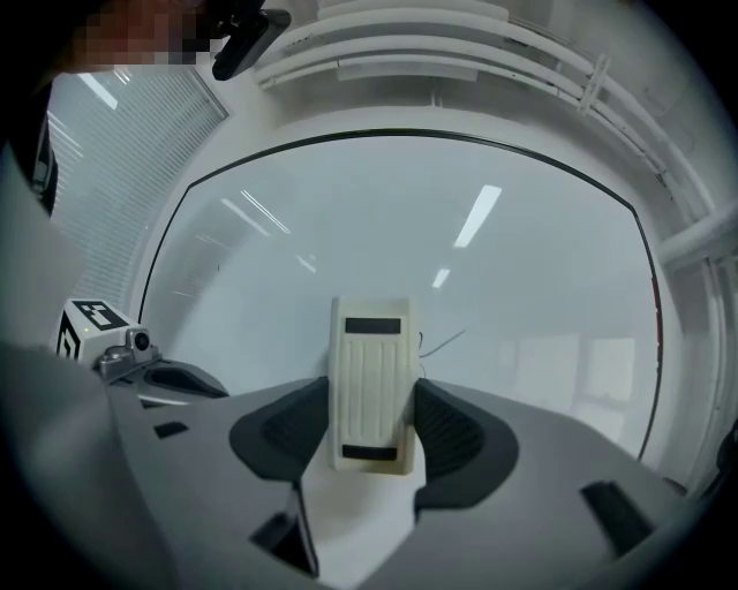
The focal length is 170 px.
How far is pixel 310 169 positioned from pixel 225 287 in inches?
8.69

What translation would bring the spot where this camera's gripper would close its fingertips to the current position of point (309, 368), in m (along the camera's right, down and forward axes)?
(-0.053, 0.022, 0.054)

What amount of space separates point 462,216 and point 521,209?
0.09 meters

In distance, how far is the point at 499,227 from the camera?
16.2 cm

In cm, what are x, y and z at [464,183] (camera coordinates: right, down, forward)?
(11.9, -13.7, 18.2)

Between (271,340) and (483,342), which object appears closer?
(483,342)

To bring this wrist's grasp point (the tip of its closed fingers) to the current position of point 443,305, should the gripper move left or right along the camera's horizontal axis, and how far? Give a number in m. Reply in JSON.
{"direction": "right", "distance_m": 0.075}

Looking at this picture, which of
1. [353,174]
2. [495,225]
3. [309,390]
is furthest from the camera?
[353,174]

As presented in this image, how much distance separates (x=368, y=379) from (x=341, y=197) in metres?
0.21

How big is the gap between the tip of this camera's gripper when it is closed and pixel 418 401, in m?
0.04

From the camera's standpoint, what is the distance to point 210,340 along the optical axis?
193 millimetres

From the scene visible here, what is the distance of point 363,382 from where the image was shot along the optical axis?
0.09 m

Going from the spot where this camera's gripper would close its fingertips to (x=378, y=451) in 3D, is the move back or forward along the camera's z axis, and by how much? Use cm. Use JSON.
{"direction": "back", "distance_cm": 2.5}

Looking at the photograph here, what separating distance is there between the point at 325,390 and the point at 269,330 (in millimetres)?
125

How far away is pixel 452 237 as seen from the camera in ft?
0.55

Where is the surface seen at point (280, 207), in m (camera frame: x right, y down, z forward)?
(-0.130, -0.124, 0.224)

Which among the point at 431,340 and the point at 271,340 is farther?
the point at 271,340

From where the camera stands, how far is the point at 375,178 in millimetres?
206

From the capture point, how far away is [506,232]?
15.9cm

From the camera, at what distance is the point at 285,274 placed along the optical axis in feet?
0.63

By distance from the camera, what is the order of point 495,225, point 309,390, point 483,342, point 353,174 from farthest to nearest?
point 353,174 > point 495,225 > point 483,342 > point 309,390

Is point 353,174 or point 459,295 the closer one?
point 459,295

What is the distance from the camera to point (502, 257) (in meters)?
0.15

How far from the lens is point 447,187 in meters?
0.18

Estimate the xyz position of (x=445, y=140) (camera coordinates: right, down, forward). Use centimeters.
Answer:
(11.8, -23.8, 20.6)

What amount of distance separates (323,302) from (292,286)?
0.147 ft

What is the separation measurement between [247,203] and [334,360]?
312 mm
